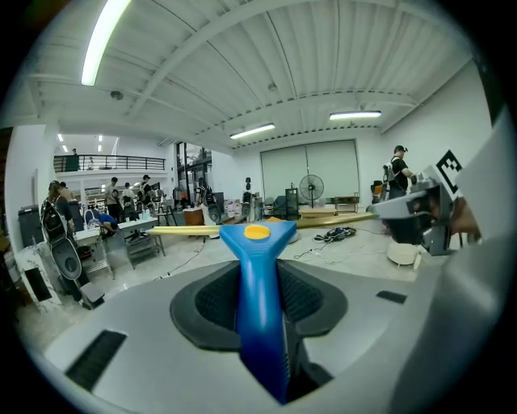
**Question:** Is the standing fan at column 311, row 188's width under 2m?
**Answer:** Yes.

